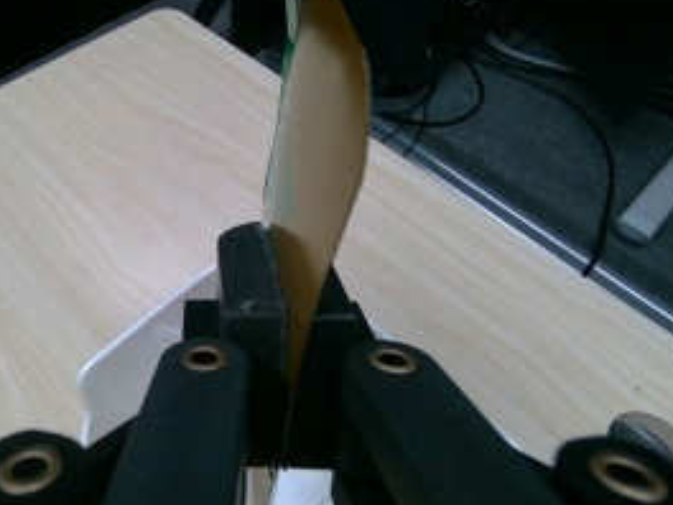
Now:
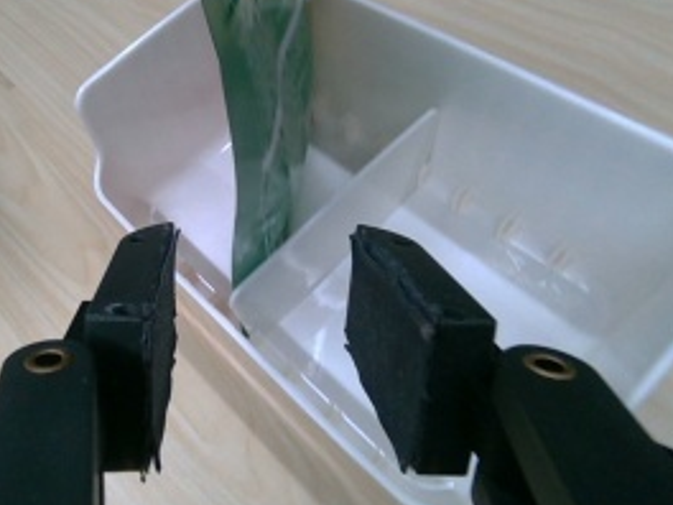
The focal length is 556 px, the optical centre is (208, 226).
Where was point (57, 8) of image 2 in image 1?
[31, 177]
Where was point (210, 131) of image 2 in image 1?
hidden
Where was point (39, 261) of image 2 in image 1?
out of view
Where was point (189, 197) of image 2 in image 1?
hidden
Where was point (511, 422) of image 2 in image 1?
on the gripper
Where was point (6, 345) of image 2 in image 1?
out of view
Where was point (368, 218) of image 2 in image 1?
hidden
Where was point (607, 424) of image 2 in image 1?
on the gripper
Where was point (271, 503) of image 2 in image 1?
out of view
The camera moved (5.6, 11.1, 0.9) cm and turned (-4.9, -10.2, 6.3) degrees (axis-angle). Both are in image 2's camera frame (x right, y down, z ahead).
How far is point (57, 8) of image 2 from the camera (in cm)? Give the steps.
Same point in image 1: (31, 177)
Lens distortion: small
Without the rotation = (31, 177) rotated by (4.9, 10.2, -6.3) degrees = (127, 145)
Shift in y = 145 - 8 = 137 px
Pixels from centre = 145 - 226 = -81 px
Depth = (focal length * move down - pixels from centre * move ahead) / shift = (556 * 11.1 - (-81) * 0.9) / 137 = (6171.6 - (-72.9)) / 137 = 6244.5 / 137 = 45.6 cm
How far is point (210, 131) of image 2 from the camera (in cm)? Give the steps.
Same point in image 1: hidden, so can't triangulate
Depth by eye ~ 33.0 cm
